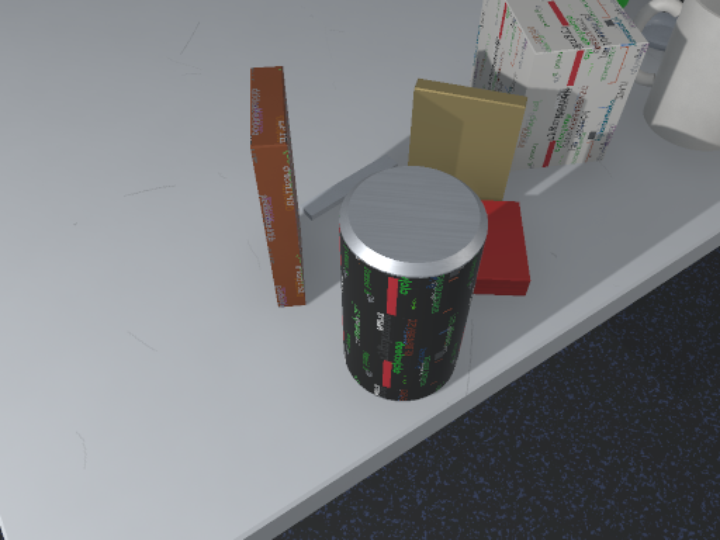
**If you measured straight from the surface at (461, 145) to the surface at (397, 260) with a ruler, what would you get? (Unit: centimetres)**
17 cm

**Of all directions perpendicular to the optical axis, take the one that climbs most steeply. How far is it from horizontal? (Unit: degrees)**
38 deg

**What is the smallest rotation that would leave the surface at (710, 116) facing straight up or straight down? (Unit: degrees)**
88 deg

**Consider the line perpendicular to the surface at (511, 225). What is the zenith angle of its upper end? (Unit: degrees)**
0 deg

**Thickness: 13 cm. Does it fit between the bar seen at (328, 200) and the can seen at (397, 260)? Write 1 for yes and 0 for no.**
0

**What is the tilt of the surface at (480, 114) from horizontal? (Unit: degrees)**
90 deg

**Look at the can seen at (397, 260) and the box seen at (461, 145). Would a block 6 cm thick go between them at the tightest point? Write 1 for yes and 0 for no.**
1

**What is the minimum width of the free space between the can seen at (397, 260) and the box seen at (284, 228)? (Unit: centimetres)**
3 cm

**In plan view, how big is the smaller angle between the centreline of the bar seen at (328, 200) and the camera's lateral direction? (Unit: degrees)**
41 deg

